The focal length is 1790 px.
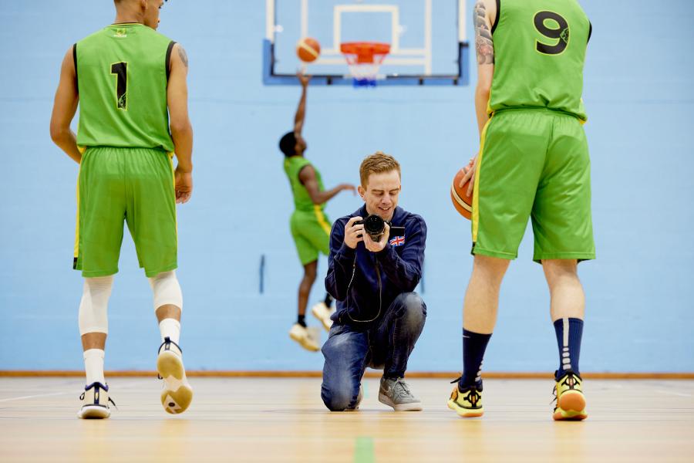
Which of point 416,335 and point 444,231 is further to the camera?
point 444,231

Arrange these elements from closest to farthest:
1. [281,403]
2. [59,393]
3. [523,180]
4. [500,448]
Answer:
[500,448], [523,180], [281,403], [59,393]

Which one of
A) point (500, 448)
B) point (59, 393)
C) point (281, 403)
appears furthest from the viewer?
point (59, 393)

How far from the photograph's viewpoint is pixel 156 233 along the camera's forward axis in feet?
20.2

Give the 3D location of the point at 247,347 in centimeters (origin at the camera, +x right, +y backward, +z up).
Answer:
(-86, -1539, -100)

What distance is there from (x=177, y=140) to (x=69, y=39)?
982cm

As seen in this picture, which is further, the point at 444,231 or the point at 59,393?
the point at 444,231

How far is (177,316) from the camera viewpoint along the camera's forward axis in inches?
241

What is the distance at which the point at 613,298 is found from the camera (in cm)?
1540

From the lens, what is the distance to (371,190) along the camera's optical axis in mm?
6594

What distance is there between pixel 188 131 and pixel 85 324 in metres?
0.83

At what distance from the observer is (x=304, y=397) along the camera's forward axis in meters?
9.20

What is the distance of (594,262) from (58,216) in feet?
15.5

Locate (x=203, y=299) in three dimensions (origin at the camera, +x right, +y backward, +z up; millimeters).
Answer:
(-1251, -15531, -594)

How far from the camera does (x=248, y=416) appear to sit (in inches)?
247

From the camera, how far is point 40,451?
3.92 meters

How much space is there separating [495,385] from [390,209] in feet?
20.1

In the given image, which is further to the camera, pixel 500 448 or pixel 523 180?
pixel 523 180

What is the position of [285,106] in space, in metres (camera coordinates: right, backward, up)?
(-0.54, -15.77, 1.11)

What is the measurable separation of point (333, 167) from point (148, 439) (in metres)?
11.3

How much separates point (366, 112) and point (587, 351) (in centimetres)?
284

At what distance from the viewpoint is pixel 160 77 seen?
20.9ft

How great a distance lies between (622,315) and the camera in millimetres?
15383
